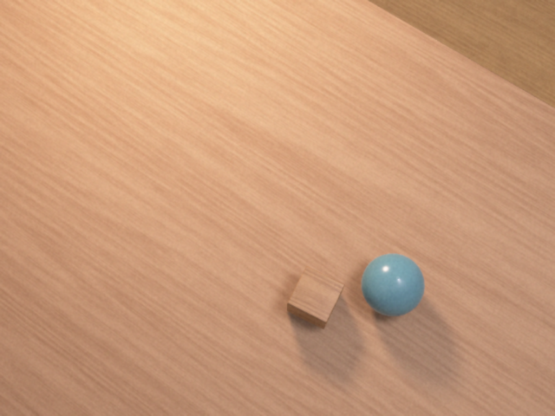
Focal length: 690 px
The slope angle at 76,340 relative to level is 0 deg.
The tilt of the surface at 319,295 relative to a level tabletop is 0 deg.
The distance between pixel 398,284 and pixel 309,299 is 9 centimeters.
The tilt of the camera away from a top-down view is 19 deg.
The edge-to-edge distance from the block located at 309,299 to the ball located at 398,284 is 2 centimeters.
